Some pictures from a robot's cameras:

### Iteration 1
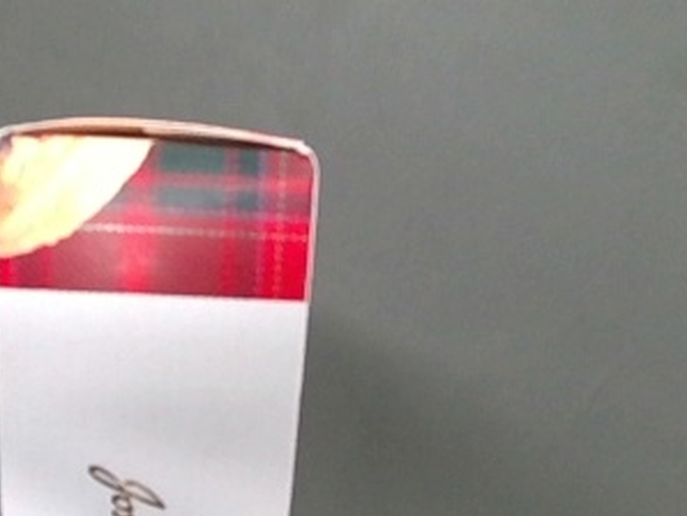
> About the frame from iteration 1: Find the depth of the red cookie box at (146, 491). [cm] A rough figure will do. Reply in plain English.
About 12 centimetres from the camera.
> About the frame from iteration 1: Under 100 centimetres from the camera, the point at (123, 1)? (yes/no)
yes

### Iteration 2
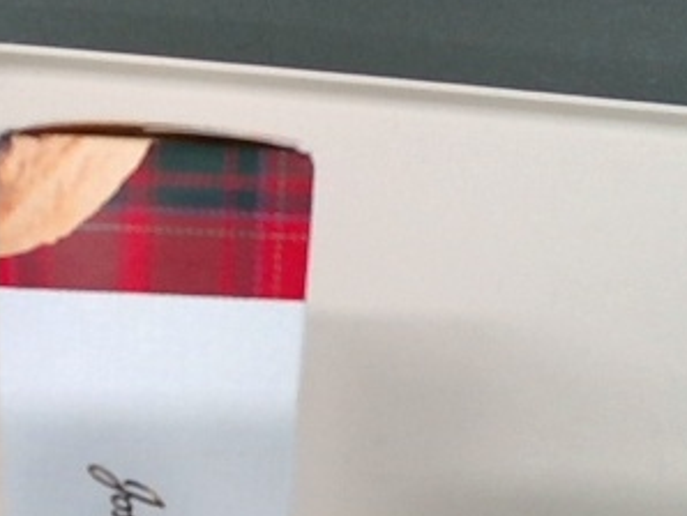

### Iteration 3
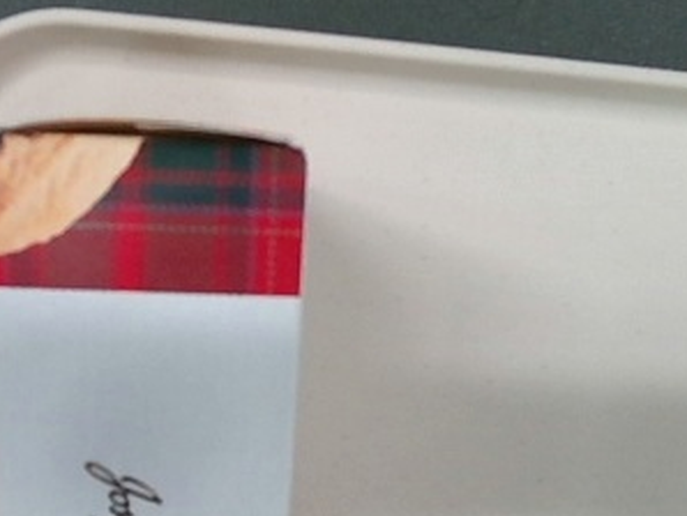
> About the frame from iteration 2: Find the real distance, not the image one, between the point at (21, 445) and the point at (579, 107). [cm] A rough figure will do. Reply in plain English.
My estimate is 31 centimetres.
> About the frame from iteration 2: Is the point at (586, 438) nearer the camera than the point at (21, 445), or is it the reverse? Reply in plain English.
That would be the point at (21, 445).

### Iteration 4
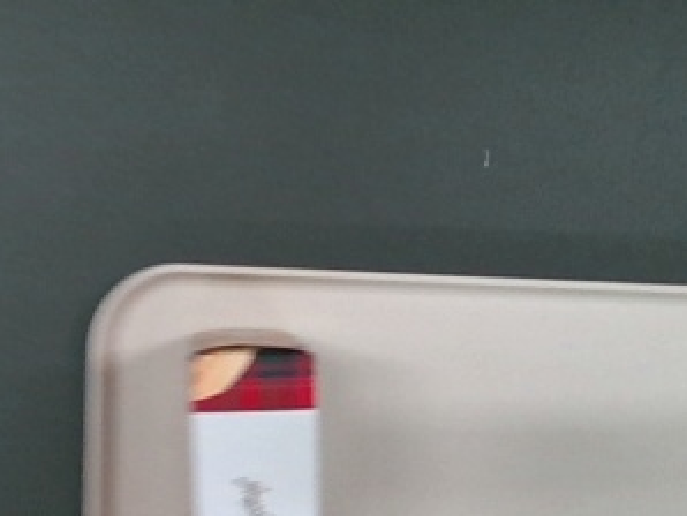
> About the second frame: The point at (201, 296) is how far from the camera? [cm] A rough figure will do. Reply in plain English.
It's 12 centimetres away.
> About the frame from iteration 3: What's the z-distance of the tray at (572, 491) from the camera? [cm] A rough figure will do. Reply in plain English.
It's 21 centimetres away.
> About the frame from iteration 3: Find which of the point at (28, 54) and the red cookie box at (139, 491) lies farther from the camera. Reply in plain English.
That would be the point at (28, 54).
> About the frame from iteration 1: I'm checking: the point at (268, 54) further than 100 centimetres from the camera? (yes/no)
no
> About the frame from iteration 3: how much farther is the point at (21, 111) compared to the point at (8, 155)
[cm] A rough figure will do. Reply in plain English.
My estimate is 9 centimetres.
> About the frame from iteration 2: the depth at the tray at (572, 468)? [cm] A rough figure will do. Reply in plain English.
Roughly 38 centimetres.
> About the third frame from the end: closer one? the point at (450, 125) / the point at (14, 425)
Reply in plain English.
The closer one is the point at (14, 425).
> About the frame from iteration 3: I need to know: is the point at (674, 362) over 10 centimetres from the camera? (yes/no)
yes
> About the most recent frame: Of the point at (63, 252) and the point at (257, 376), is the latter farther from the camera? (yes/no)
no
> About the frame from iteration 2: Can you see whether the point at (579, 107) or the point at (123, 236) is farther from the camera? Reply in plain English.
Probably the point at (579, 107).
